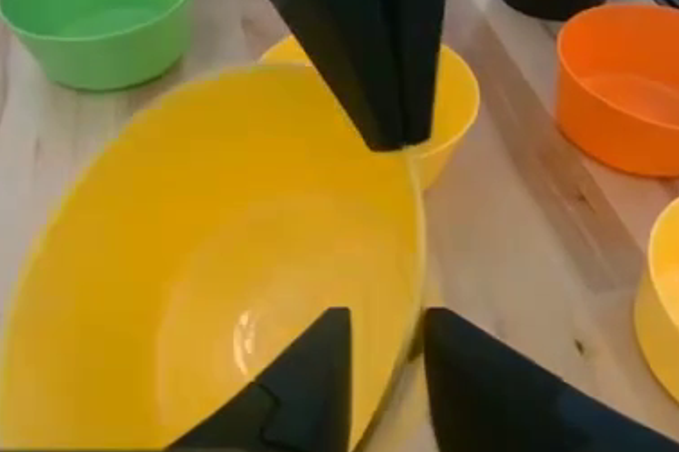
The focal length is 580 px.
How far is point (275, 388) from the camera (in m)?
0.073
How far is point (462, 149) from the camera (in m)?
0.343
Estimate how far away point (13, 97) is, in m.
0.368
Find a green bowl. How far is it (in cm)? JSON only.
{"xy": [92, 4], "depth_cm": 41.0}
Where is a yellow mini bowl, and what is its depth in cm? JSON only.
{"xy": [455, 90], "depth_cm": 31.6}
